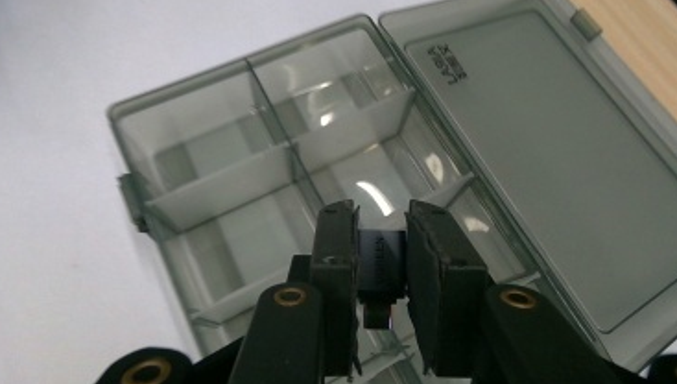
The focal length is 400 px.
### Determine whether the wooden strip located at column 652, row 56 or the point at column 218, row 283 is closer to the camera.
point at column 218, row 283

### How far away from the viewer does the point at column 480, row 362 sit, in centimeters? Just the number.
6.8

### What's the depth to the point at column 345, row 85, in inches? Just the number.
9.1

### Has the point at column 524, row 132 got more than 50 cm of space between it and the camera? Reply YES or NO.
NO

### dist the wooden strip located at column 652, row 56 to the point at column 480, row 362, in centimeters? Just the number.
30.3

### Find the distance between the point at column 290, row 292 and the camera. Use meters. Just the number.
0.069

